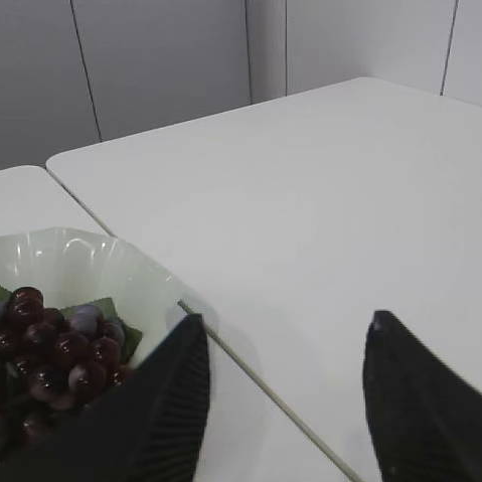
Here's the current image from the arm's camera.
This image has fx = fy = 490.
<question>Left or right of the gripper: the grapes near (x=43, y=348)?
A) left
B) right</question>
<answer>A)</answer>
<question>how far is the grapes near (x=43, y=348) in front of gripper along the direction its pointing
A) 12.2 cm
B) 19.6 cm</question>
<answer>A)</answer>
